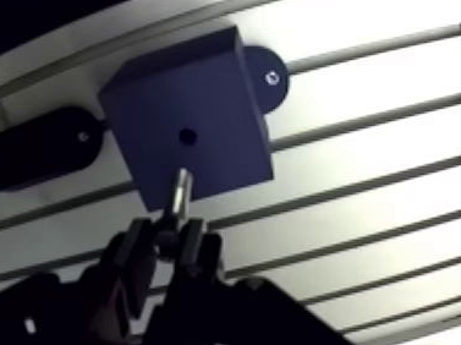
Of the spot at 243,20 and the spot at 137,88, the spot at 243,20 is lower.
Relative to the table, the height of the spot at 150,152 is 7.0 cm.
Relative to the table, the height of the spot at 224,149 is 7.0 cm.
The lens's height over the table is 29.2 cm.
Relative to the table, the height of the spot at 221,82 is 7.0 cm.
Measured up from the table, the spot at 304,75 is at 0.0 cm.
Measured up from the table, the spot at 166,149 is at 7.0 cm.
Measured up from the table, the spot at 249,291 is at 19.7 cm.
